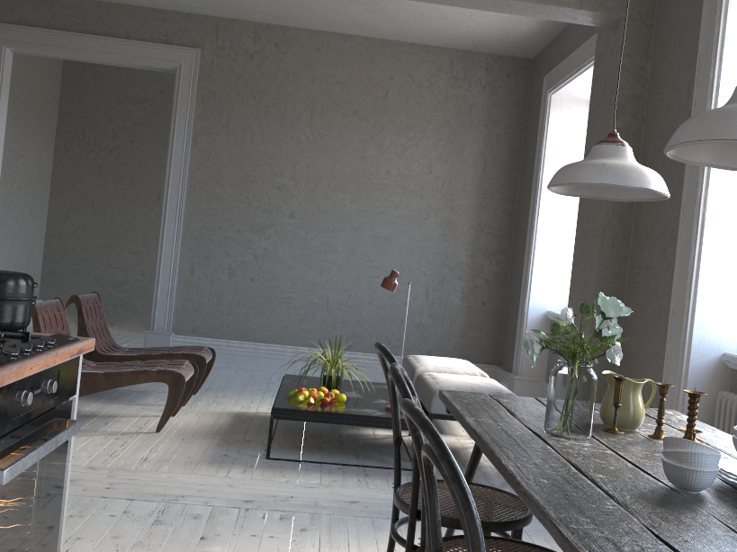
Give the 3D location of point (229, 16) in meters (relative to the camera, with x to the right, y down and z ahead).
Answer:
(-1.30, -2.42, 7.48)

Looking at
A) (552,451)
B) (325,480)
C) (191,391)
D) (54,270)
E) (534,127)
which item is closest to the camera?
(552,451)

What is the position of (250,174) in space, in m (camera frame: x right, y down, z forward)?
(-1.11, -0.96, 7.57)

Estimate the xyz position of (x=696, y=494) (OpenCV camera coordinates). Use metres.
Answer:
(0.71, 0.48, 1.71)

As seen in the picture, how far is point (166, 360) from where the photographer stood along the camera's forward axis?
5.32 meters

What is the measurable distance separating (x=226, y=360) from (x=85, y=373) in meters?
2.78

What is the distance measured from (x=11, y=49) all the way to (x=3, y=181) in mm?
1501

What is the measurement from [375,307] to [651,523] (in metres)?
6.22

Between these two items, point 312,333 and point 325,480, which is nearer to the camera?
point 325,480

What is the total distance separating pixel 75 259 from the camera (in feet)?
32.2

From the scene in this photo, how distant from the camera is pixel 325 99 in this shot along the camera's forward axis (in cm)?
759

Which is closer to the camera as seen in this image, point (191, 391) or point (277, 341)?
point (191, 391)

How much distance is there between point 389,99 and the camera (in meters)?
7.62

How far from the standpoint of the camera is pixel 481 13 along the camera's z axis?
257 inches

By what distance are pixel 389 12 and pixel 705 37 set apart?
342cm

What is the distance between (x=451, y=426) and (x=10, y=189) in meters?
5.55

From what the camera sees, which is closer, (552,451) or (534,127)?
(552,451)

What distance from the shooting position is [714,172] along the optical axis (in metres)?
3.77

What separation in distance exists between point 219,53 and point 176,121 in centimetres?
76

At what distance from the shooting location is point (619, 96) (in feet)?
15.3

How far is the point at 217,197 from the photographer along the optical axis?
7.56m

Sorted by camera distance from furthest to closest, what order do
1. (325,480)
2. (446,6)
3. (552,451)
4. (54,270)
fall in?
(54,270)
(446,6)
(325,480)
(552,451)

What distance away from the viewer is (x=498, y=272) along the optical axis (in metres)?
7.72
